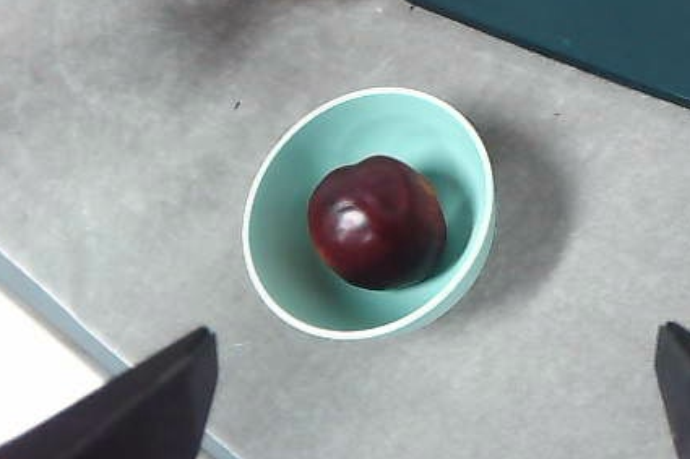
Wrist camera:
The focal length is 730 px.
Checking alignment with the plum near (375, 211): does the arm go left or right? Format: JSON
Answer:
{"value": "left"}
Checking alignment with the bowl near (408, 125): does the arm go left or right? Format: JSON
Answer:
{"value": "left"}
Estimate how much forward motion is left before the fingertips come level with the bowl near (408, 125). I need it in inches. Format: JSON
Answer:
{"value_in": 9.7}
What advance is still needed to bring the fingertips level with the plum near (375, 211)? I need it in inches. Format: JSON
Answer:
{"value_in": 7.1}
